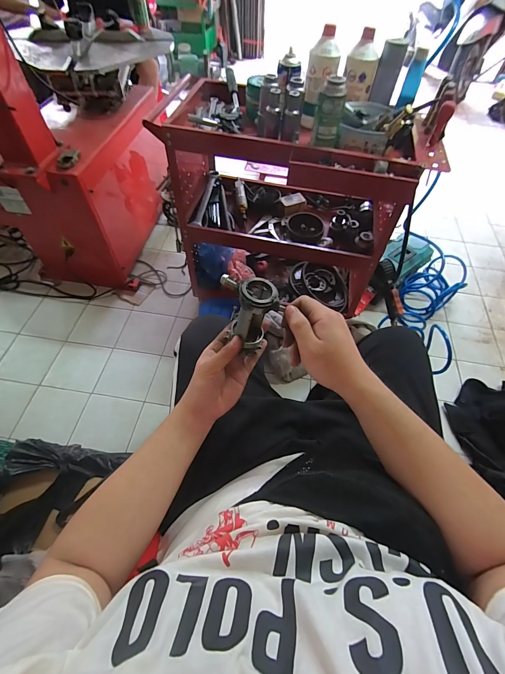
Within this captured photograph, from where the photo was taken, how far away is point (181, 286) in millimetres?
1523

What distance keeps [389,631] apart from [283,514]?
14.0cm

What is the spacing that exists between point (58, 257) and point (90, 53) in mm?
787

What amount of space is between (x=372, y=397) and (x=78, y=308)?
1.395m

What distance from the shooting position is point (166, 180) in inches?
40.40

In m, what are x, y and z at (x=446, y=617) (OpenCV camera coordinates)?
(0.130, 0.188, 0.202)

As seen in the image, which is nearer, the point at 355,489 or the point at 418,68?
the point at 355,489

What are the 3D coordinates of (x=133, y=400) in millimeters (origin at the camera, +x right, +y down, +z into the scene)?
(-442, 240, 1151)

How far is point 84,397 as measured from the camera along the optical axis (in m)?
1.150

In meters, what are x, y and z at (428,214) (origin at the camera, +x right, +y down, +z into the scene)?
(1.125, -0.776, 2.002)

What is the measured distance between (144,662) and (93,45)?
5.899 feet

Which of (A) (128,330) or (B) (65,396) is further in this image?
(A) (128,330)

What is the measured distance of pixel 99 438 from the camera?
1.052 metres

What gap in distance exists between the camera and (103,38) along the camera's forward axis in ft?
4.227

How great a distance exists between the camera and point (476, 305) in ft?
4.777

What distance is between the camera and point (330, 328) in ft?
1.189

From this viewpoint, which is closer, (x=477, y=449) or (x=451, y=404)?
(x=477, y=449)

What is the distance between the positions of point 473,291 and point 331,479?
169.5cm

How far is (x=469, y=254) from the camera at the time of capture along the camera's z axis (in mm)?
1802

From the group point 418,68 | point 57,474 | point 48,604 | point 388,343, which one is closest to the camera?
point 48,604

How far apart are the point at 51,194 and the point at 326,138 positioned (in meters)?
0.956

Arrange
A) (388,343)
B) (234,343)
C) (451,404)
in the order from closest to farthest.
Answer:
1. (234,343)
2. (388,343)
3. (451,404)

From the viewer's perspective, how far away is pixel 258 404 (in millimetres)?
557
